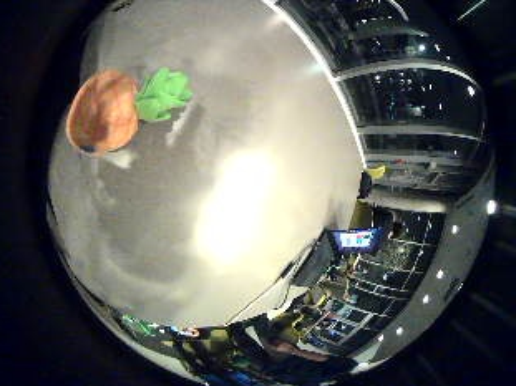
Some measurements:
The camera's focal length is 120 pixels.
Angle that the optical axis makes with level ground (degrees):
52
